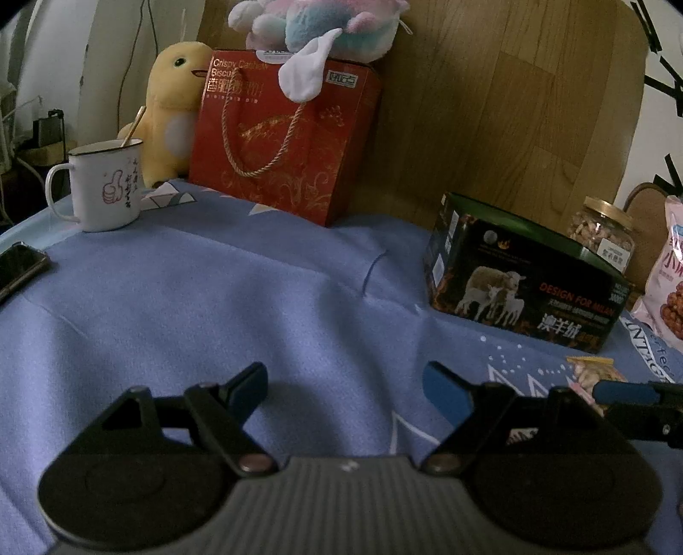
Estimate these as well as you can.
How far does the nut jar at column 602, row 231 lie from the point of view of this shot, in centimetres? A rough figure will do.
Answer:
33
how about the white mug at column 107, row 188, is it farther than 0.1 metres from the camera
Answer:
yes
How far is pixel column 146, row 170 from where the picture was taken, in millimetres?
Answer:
365
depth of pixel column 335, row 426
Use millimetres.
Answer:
144
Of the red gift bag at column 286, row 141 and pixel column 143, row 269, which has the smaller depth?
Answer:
pixel column 143, row 269
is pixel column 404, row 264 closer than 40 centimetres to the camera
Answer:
yes
